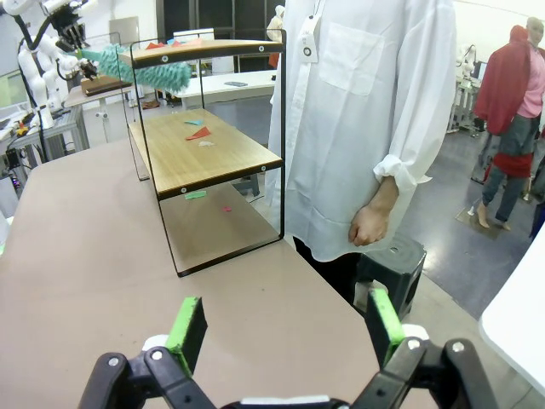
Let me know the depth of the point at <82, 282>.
46.7 cm
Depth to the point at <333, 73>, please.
53.1 cm
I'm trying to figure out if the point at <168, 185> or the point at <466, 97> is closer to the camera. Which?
the point at <168, 185>
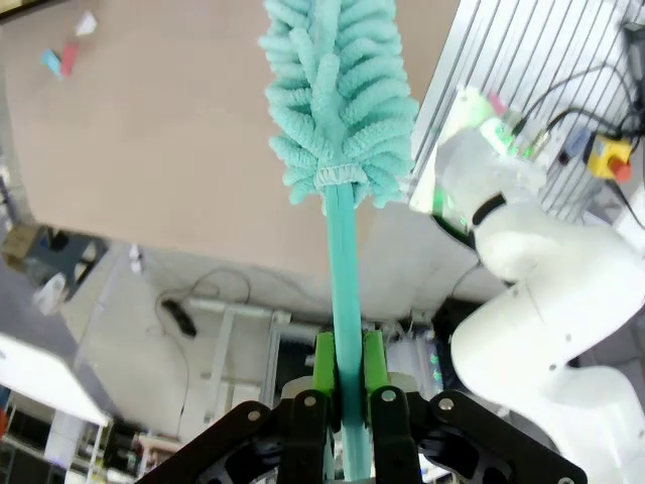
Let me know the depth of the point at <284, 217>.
52.8 cm
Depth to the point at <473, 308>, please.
195.7 cm
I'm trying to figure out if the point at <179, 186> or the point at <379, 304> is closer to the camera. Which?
the point at <179, 186>
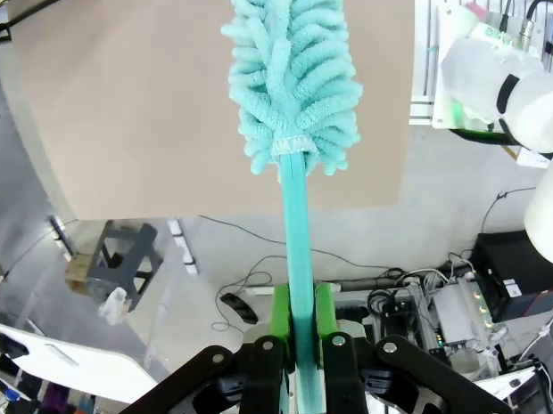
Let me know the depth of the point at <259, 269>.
192.5 cm
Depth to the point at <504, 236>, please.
159.8 cm
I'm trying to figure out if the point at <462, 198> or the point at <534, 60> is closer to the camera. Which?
the point at <534, 60>
